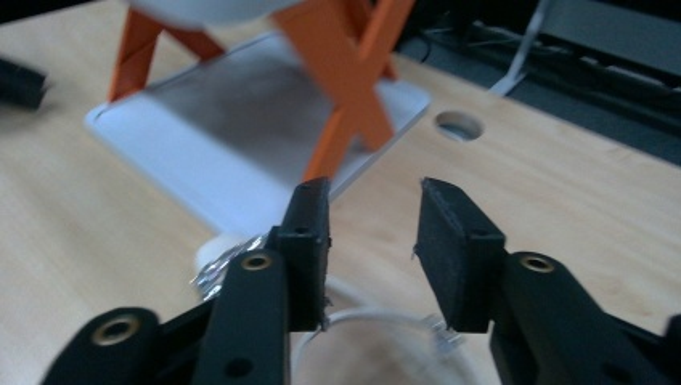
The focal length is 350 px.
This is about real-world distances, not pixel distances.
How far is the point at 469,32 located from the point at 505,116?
1692 mm

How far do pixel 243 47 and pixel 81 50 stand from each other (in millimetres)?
194

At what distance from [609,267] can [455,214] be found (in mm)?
249

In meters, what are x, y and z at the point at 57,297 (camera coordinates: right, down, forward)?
(-0.178, 0.066, 0.218)

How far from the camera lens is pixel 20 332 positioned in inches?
8.00

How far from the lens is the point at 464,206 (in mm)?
86

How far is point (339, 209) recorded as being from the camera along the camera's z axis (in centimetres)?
27.8

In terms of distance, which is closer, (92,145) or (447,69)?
(92,145)

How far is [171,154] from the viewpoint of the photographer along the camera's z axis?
299 millimetres

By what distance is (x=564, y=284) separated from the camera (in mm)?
62

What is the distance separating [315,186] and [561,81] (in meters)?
1.92

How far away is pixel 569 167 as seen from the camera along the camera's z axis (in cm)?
32.6

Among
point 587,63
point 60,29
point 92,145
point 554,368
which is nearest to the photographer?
point 554,368

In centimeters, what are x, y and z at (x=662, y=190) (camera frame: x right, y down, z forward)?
(29.0, -0.2, 31.1)

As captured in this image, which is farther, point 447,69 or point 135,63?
point 447,69

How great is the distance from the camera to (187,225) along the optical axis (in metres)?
0.26

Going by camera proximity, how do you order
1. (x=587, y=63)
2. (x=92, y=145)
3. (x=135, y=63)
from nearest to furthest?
(x=92, y=145) < (x=135, y=63) < (x=587, y=63)

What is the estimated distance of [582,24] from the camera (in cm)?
140.0

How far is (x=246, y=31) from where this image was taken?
475 millimetres

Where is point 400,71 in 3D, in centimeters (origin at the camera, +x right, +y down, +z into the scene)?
(7.5, -14.9, 42.9)

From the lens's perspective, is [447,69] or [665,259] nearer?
[665,259]

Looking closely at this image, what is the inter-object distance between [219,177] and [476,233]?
247 mm

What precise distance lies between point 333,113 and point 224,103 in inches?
6.87
